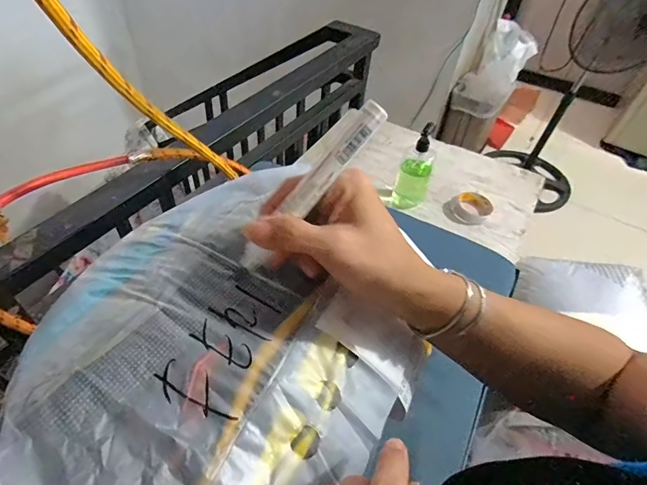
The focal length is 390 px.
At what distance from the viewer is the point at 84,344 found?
0.209 meters

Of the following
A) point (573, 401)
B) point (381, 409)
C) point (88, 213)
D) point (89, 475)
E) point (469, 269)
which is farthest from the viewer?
point (469, 269)

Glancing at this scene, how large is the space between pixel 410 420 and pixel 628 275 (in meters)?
0.621

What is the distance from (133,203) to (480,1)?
5.784 ft

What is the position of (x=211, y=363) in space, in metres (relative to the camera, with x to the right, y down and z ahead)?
(-0.067, 0.072, 0.230)

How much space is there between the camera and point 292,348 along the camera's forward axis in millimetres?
255

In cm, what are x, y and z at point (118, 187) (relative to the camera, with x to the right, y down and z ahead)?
(-35.3, -9.4, 65.0)

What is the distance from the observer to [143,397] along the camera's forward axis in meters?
0.205

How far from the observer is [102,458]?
0.602ft

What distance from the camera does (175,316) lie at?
237 mm

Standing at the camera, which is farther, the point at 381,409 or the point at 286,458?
the point at 381,409

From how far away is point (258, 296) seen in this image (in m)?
0.269

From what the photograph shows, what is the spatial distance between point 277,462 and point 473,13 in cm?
203.1

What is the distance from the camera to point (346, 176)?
242mm

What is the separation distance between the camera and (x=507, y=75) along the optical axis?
1986 millimetres

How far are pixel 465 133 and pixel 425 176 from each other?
151.0 cm

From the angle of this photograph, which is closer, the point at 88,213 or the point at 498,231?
the point at 88,213

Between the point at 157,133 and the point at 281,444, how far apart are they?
2288 mm

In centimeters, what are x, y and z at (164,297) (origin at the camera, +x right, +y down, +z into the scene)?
(-10.1, 3.5, 24.2)

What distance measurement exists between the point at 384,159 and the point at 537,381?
0.841 meters

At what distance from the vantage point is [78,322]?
8.70 inches

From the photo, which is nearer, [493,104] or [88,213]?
[88,213]

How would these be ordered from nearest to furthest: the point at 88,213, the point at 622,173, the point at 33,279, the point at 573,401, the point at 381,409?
the point at 381,409 < the point at 573,401 < the point at 33,279 < the point at 88,213 < the point at 622,173
